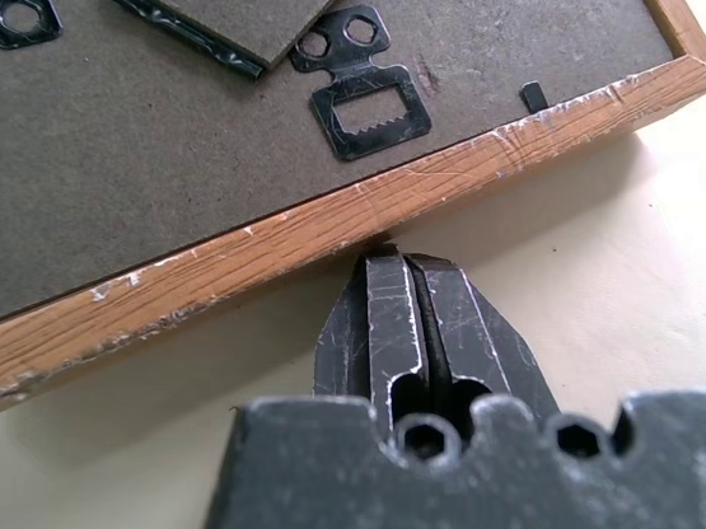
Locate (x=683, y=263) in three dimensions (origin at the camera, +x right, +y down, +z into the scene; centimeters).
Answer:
(8.5, 0.0, 12.5)

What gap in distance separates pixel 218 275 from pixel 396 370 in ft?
0.118

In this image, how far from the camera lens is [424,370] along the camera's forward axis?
6.5 cm

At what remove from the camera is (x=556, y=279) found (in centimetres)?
12.0

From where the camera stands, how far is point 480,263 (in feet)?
0.389

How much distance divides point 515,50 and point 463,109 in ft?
0.067

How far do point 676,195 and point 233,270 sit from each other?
0.120 m

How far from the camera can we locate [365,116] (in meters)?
0.097

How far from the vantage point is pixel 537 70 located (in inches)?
4.20

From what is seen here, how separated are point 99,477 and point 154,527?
0.014m

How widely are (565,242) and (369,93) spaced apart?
0.206ft

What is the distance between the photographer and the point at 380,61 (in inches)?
3.92

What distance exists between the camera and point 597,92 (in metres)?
0.109

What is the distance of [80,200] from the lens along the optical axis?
8.3cm

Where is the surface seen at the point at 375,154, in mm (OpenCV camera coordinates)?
(4, -21, 95)

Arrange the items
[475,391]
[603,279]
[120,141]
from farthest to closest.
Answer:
[603,279] → [120,141] → [475,391]

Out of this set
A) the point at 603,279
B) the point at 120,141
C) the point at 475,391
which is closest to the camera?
the point at 475,391

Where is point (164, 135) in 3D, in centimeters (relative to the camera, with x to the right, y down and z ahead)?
(-3.3, -2.3, 8.8)

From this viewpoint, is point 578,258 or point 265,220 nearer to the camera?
point 265,220

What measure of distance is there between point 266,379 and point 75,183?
2.02 inches

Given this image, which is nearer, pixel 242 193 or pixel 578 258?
pixel 242 193

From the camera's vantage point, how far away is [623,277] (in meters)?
0.122
